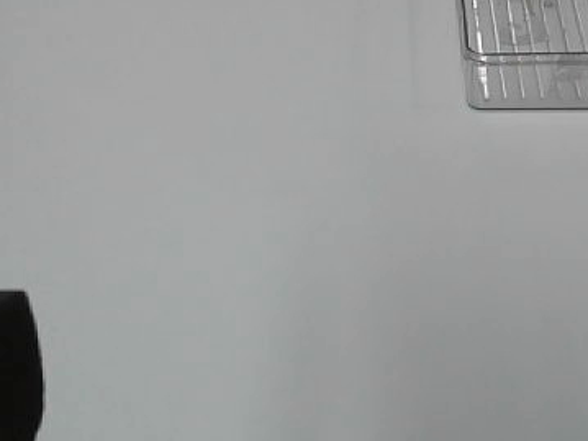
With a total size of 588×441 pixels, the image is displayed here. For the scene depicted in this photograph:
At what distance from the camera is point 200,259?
1.385ft

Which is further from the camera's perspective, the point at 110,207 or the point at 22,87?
the point at 22,87

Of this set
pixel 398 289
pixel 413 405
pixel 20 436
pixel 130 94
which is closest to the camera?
pixel 20 436

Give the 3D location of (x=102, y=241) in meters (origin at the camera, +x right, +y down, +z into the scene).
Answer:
(-0.098, 0.010, 0.433)

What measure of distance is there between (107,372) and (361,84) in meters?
0.22

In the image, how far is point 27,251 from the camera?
0.43m

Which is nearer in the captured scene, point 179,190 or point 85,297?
point 85,297

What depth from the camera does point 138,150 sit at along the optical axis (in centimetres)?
46.7

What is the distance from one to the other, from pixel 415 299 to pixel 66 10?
30.8 cm

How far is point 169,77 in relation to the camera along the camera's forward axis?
49.7 centimetres

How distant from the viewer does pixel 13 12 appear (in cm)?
54.2

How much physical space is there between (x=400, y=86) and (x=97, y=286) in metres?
0.20

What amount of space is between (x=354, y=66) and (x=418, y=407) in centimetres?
21.7

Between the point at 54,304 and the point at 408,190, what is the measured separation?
0.19 m

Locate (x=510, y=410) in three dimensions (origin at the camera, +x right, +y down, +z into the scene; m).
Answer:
(0.096, 0.084, 0.364)

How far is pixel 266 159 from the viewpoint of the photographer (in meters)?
0.46

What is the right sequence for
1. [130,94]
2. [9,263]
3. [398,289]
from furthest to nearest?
[130,94] → [9,263] → [398,289]

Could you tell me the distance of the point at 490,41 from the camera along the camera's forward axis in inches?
19.63

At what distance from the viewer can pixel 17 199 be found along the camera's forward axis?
1.486ft

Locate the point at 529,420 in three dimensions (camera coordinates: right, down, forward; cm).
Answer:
(10.4, 8.7, 36.0)

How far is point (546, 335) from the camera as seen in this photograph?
382 mm

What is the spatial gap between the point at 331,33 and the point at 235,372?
23.1 cm

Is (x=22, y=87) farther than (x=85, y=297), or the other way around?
(x=22, y=87)
